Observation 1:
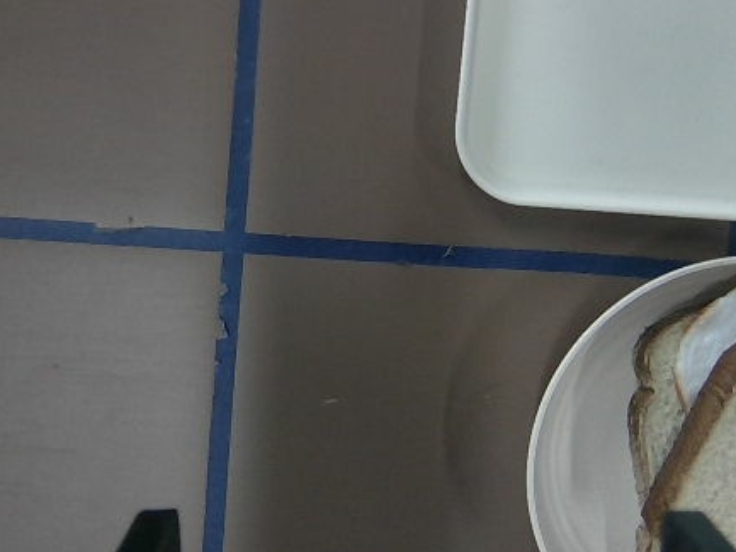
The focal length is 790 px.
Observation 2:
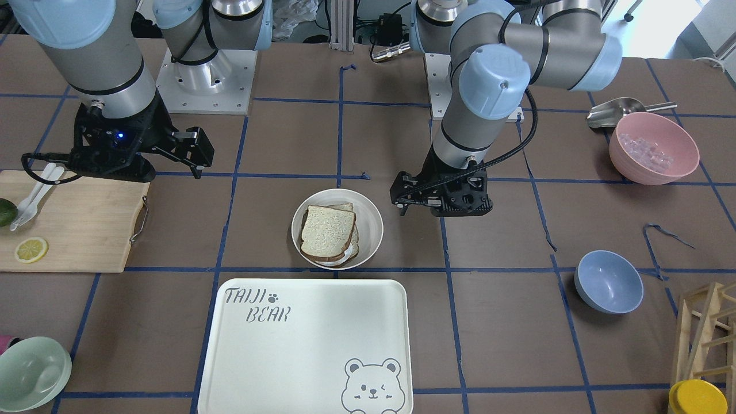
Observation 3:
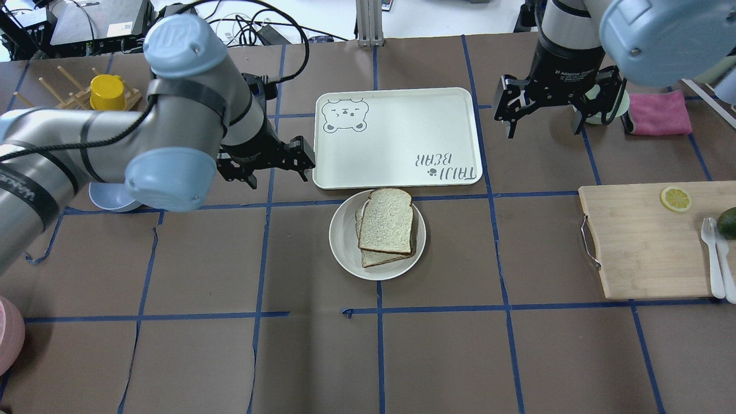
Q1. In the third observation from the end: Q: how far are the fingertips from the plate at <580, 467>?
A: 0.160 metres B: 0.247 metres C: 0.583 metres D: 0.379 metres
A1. B

